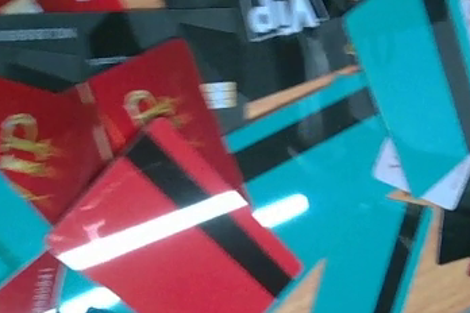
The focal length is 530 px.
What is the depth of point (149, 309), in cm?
18.6
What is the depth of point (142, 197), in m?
0.171
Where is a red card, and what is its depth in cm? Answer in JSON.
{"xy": [160, 230], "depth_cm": 17.8}
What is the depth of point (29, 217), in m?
0.159
